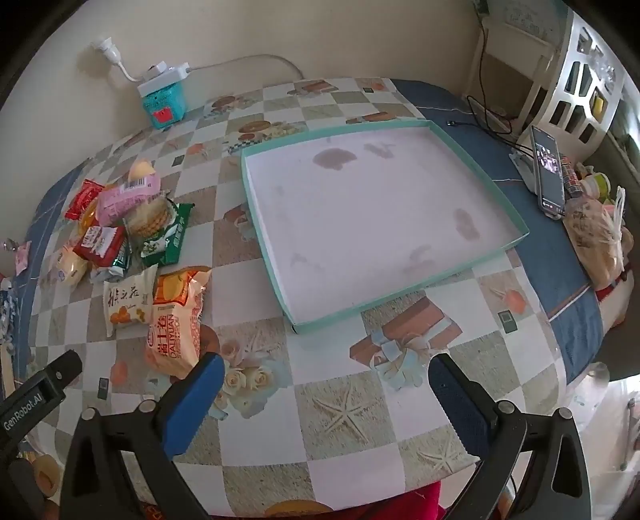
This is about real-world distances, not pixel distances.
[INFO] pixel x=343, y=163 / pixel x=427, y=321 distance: 21 cm
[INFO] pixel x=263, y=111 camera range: 35 cm
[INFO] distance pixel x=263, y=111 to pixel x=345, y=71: 25 cm
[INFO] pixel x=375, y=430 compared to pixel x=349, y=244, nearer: pixel x=375, y=430
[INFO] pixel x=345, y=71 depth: 41 cm
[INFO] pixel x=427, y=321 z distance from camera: 20 cm
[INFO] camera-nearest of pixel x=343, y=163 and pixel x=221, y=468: pixel x=221, y=468
